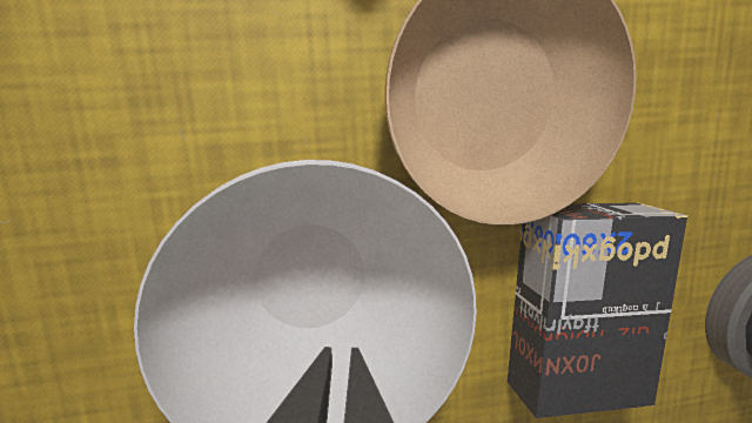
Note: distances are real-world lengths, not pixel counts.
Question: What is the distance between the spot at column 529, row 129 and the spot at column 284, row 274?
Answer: 16.0 centimeters

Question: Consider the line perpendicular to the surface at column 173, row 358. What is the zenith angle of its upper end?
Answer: 72°

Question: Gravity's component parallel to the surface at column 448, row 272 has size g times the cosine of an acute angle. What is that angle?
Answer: 18°

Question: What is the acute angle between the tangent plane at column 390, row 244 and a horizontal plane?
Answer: 41°

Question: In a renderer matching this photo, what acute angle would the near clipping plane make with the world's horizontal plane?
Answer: 16°

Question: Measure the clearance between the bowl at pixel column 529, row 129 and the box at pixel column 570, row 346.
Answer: 0.4 centimeters

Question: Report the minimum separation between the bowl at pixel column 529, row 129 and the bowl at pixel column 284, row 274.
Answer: 0.9 centimeters

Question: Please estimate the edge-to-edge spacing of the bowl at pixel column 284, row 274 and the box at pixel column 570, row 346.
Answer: 5.7 centimeters

